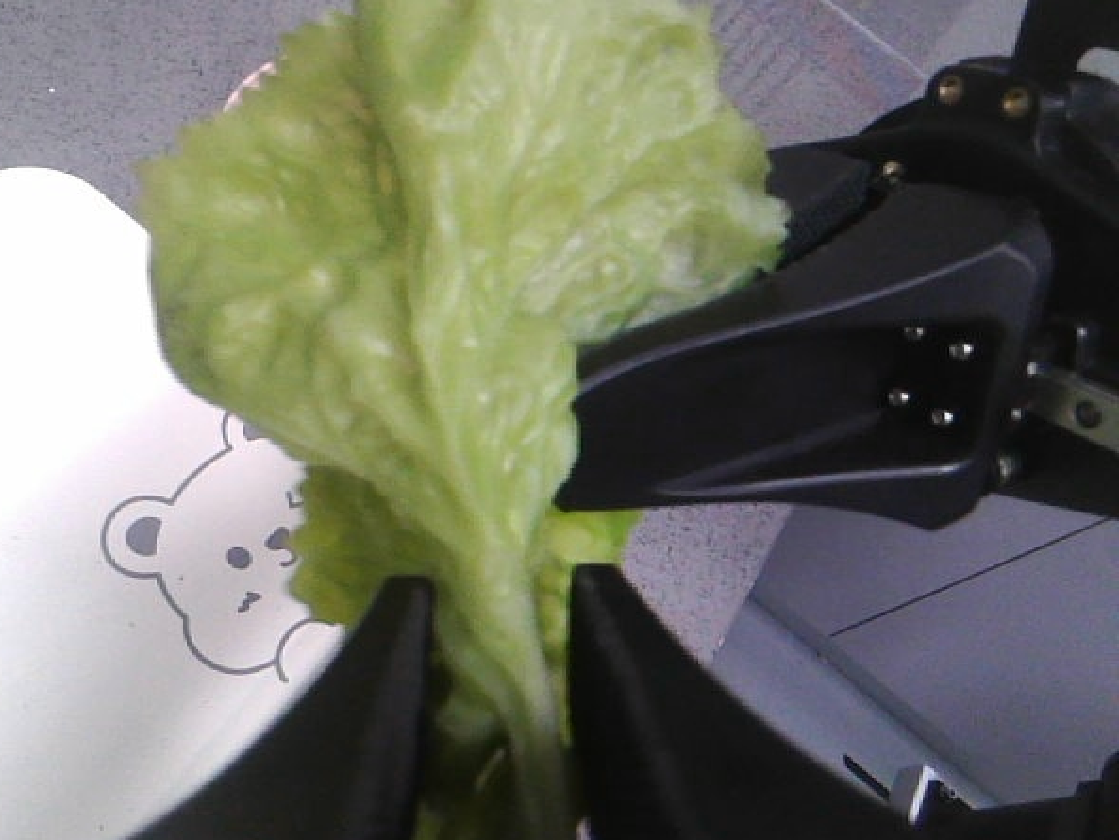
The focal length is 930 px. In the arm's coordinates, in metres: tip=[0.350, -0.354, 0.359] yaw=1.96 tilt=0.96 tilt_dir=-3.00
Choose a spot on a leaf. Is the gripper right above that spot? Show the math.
Leaf: pixel (459, 270)
Going straight down, the gripper lands at: (494, 632)
Offset right in the picture ≈ -0.015 m
Offset up in the picture ≈ 0.037 m
Picture right, in the arm's axes = (cos(yaw), sin(yaw)) = (cos(1.96), sin(1.96)) = (-0.379, 0.925)
Picture up, in the arm's axes = (-sin(yaw), cos(yaw)) = (-0.925, -0.379)
Move = offset right × picture right + offset up × picture up = -0.015 × (-0.379, 0.925) + 0.037 × (-0.925, -0.379) = (-0.029, -0.028) m
Goal = tip + move = (0.350, -0.354) + (-0.029, -0.028) = (0.321, -0.382) m
Length of the move = √((-0.029)² + (-0.028)²) = 0.040 m
Lined up (within 0.02 m)? 0.040 ≥ 0.02, so no
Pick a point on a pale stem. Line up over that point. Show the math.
Pale stem: pixel (499, 608)
Going straight down, the gripper lands at: (494, 632)
Offset right in the picture ≈ -0.004 m
Offset up in the picture ≈ -0.001 m
Picture right, in the arm's axes = (cos(yaw), sin(yaw)) = (cos(1.96), sin(1.96)) = (-0.379, 0.925)
Picture up, in the arm's axes = (-sin(yaw), cos(yaw)) = (-0.925, -0.379)
Move = offset right × picture right + offset up × picture up = -0.004 × (-0.379, 0.925) + (-0.001) × (-0.925, -0.379) = (0.002, -0.003) m
Goal = tip + move = (0.350, -0.354) + (0.002, -0.003) = (0.352, -0.357) m
Length of the move = √(0.002² + (-0.003)²) = 0.004 m
Lined up to begin with (within 0.02 m)? 0.004 < 0.02, so yes
